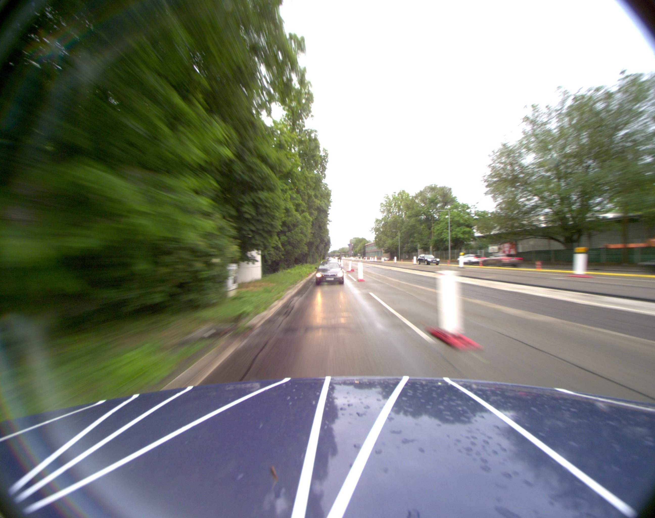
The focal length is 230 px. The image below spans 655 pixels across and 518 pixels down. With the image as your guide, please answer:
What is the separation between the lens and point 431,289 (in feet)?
40.8

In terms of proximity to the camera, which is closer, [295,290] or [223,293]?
[223,293]

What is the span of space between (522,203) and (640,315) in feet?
71.6

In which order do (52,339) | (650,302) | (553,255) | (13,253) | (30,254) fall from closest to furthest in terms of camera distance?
(13,253) < (30,254) < (52,339) < (650,302) < (553,255)

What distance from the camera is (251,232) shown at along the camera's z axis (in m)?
11.3

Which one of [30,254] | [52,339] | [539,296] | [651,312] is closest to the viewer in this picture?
[30,254]

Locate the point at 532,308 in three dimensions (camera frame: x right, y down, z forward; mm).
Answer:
(6624, 1518, 7478)

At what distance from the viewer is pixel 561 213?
79.4ft

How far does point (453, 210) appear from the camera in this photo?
52.3m

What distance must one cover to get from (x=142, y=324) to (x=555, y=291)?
49.4ft

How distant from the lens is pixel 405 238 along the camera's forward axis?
79.9 metres

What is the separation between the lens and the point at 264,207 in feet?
34.1

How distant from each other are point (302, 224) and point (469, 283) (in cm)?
1844

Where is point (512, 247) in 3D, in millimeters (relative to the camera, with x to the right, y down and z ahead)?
(26904, -2074, 33645)

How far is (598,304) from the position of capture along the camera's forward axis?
7493 millimetres

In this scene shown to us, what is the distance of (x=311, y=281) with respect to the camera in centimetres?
1709

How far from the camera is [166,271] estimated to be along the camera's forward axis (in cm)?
541

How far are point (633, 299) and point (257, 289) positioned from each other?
1442 centimetres

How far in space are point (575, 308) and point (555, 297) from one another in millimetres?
2154

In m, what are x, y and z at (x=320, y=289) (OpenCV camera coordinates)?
(-0.50, 1.56, 12.86)

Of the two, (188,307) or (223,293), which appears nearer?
(188,307)

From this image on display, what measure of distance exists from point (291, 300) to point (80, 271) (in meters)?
6.34

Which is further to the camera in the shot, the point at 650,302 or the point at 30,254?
the point at 650,302
